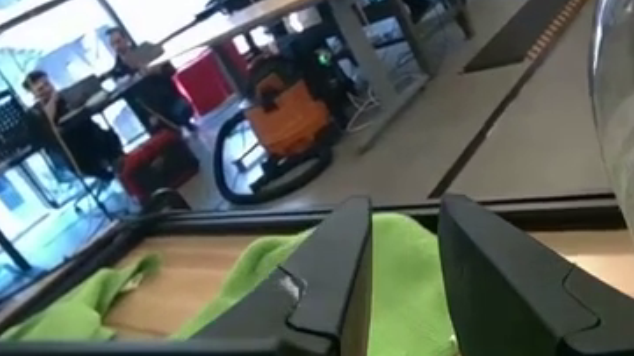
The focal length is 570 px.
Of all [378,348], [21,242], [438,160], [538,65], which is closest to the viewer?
[378,348]

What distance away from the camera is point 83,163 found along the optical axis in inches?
165.38

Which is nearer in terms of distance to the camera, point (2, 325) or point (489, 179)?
point (2, 325)

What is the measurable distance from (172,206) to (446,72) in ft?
9.15

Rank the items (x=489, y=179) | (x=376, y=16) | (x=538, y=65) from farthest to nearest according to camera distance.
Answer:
(x=376, y=16) > (x=538, y=65) > (x=489, y=179)

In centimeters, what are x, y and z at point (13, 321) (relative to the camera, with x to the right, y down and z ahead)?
(-36.7, 17.3, 74.2)

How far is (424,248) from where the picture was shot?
0.40 m

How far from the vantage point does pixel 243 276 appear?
17.52 inches

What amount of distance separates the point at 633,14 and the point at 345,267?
123mm

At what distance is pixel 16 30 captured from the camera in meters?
4.83

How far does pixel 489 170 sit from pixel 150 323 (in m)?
1.82

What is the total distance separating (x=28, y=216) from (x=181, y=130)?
3.964 feet

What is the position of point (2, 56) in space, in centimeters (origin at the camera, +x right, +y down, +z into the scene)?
(-254.8, -99.4, 478.5)

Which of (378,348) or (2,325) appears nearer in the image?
(378,348)

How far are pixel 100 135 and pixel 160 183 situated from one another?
1.910 ft

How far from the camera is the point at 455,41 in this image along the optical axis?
3776 mm

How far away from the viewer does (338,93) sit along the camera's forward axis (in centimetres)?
357.3

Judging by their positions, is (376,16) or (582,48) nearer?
(582,48)

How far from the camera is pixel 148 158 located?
4.09 meters

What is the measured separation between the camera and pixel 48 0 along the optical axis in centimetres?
491.5

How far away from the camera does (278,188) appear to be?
3158 millimetres

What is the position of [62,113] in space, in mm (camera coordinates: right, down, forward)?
(-1786, -466, 4160)

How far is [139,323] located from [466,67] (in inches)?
117.20
